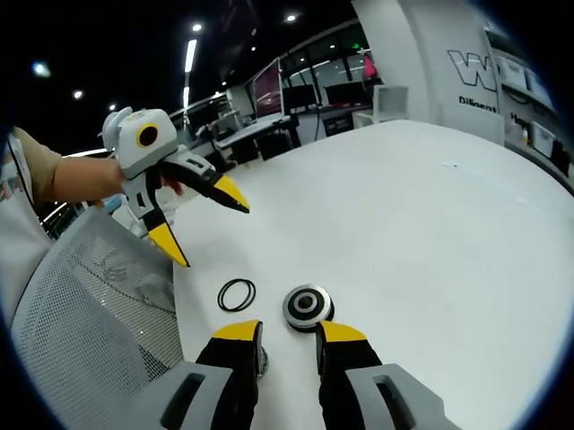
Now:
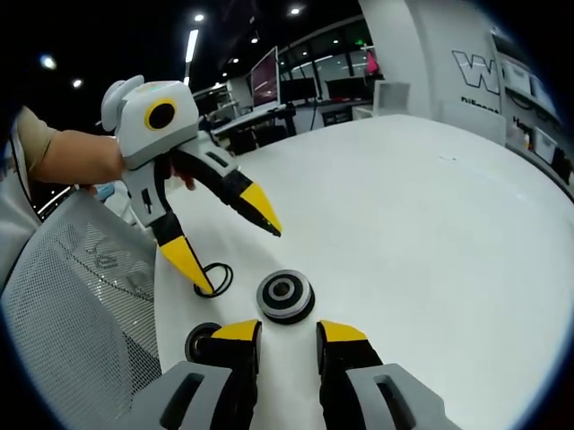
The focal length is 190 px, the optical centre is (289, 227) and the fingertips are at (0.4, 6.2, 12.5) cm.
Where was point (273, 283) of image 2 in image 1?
[297, 297]
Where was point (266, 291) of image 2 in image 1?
[292, 304]
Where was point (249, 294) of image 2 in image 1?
[274, 306]
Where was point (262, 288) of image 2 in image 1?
[287, 302]
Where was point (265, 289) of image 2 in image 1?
[290, 302]
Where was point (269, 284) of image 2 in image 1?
[294, 298]
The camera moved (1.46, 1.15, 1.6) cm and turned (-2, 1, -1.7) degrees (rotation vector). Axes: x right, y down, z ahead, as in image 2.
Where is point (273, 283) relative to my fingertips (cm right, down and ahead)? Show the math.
In image 1: (297, 297)
Lens distortion: small
Without the rotation = (297, 297) rotated by (2, -1, 1.7) degrees = (292, 290)
Shift in x = 292 − 273 = 19 px
Pixels from centre = 292 − 289 = 3 px
Depth = (focal length × move right − pixels from centre × move ahead) / shift = (190 × 1.46 − 3 × 1.6) / 19 = (277.4 − 4.8) / 19 = 272.6 / 19 = 14.3 cm
Right of the camera ≈ -1.3 cm
Down from the camera ≈ 4.4 cm
Offset = (right, down, depth) − fingertips = (-1.3, 4.4, 14.3) − (0.4, 6.2, 12.5) = (-1.7, -1.8, 1.8) cm
Between the fingers? no
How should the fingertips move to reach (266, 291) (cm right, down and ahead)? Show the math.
In image 1: (292, 304)
Lens distortion: small
Without the rotation = (292, 304) rotated by (2, -1, 1.7) degrees = (287, 296)
Shift in x = 287 − 266 = 21 px
Pixels from centre = 287 − 289 = -2 px
Depth = (focal length × move right − pixels from centre × move ahead) / shift = (190 × 1.46 − (-2) × 1.6) / 21 = (277.4 − (-3.2)) / 21 = 280.6 / 21 = 13.4 cm
Right of the camera ≈ -1.6 cm
Down from the camera ≈ 4.7 cm
Offset = (right, down, depth) − fingertips = (-1.6, 4.7, 13.4) − (0.4, 6.2, 12.5) = (-2.0, -1.5, 0.9) cm
Between the fingers? maybe
